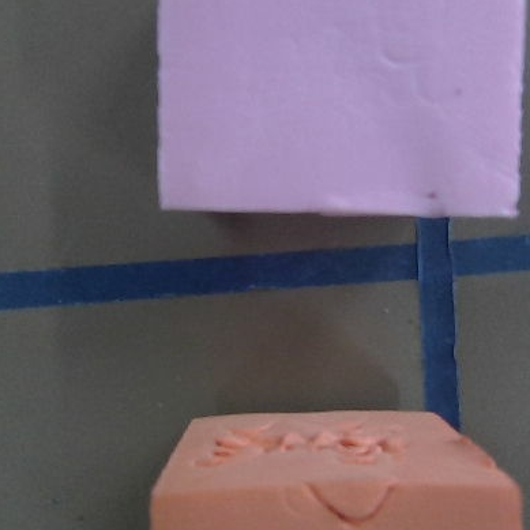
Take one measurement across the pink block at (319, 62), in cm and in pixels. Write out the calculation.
Physical size: about 6.1 cm
Edges: (161, 62), (522, 62)
Apparent size = 522 - 161 = 361 px
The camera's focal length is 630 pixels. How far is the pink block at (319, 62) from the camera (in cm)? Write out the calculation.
Distance = focal length * physical size / apparent size = 630 * 6.1 / 361 = 10.6 cm
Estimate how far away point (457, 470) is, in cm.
11.8
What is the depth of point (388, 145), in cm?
10.8
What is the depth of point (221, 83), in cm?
10.5
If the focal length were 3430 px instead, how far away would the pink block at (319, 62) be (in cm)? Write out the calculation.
Distance = focal length * physical size / apparent size = 3430 * 6.1 / 361 = 58.0 cm
